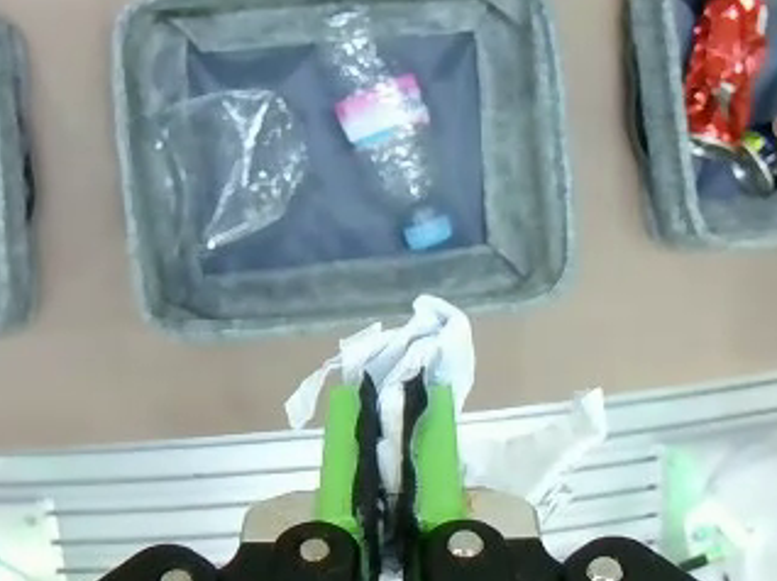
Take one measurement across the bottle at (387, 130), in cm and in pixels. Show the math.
Actual size ≈ 17.1 cm
Edges: (347, 10), (427, 248)
Size in the image = sqrt((427 - 347)^2 + (248 - 10)^2) = 251 px
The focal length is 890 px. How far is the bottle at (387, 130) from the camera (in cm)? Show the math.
Distance from the camera = focal length * actual size / size in the image = 890 * 17.1 / 251 = 60.6 cm
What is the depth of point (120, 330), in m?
0.625
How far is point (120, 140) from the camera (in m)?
0.536
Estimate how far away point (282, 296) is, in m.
0.623
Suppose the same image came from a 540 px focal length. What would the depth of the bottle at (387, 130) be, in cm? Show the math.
Distance from the camera = focal length * actual size / size in the image = 540 * 17.1 / 251 = 36.8 cm
